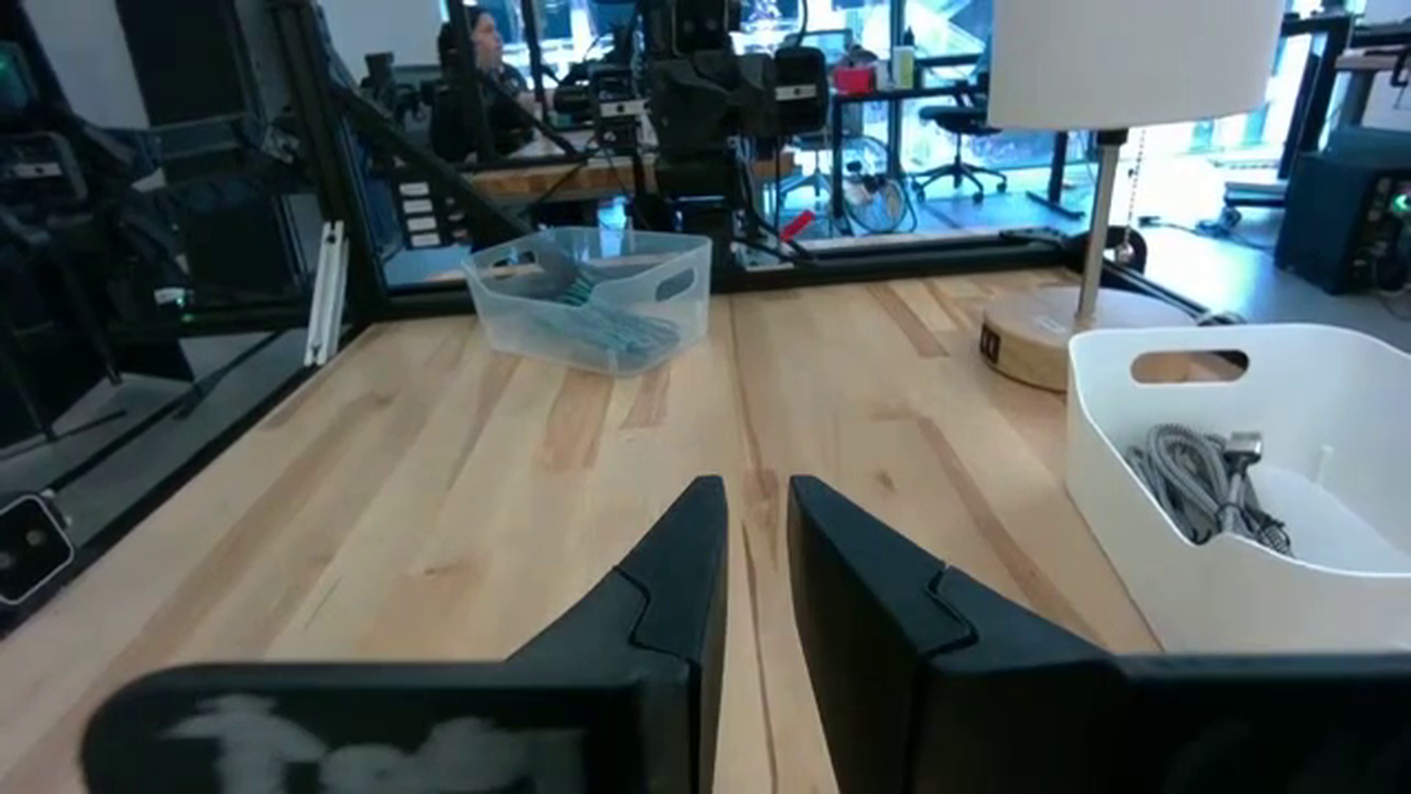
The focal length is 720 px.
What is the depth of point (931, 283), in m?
0.718
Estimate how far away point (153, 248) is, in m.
0.725
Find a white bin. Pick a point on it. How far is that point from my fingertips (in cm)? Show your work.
Where the fingertips would meet: pixel (771, 514), depth ≈ 10.9 cm
White bin: pixel (569, 283), depth ≈ 71.9 cm
Forward = object depth - fingertip depth = 71.9 - 10.9 = 61.0 cm
Right of the fingertips ≈ -14.3 cm
Down from the fingertips ≈ -12.7 cm
Distance = √(forward² + right² + down²) = √(61.0² + (-14.3)² + (-12.7)²) = 63.9 cm
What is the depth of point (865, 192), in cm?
380.8
